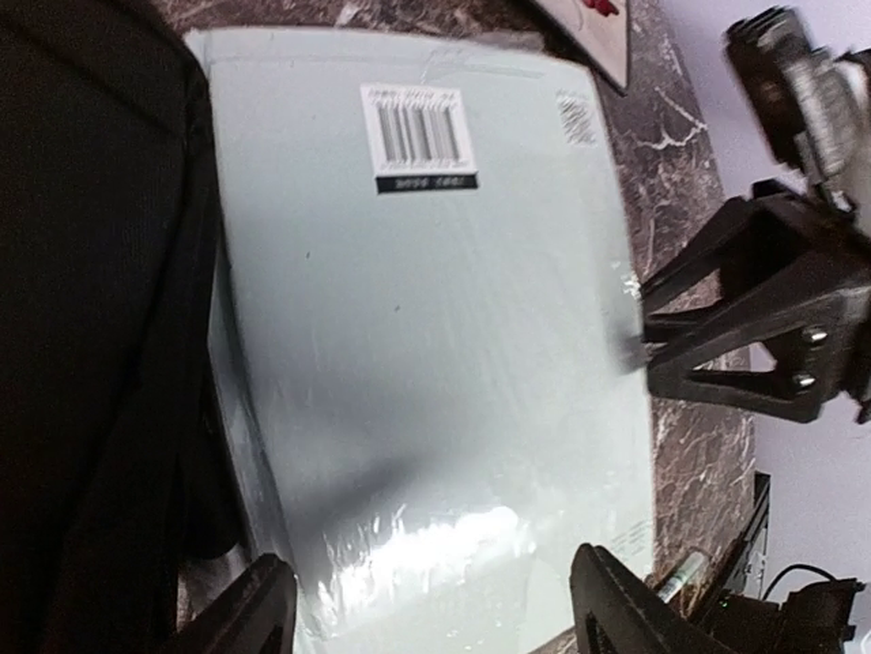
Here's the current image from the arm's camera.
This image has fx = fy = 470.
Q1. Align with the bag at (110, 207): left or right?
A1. left

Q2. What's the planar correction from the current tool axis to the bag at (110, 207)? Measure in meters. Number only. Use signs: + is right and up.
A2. -0.080, 0.076

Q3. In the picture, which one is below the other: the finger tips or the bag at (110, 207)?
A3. the finger tips

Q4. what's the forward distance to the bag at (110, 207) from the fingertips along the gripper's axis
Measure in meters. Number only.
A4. 0.035

